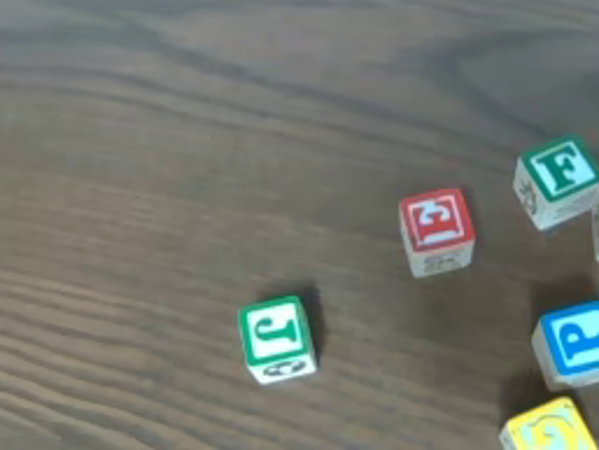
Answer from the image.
With x growing to the right, is centre_x minus the picture block located at (437, 229)'s x less than zero? Format: JSON
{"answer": "yes"}
Right or left: which direction should I push the picture block located at (437, 229) to widen its gap from the photo's centre line? Format: JSON
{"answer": "right"}
